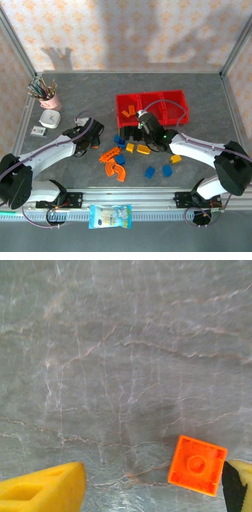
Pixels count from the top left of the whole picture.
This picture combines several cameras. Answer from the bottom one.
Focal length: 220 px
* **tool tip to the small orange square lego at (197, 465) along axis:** 0.039 m
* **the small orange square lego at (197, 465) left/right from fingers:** right by 0.031 m
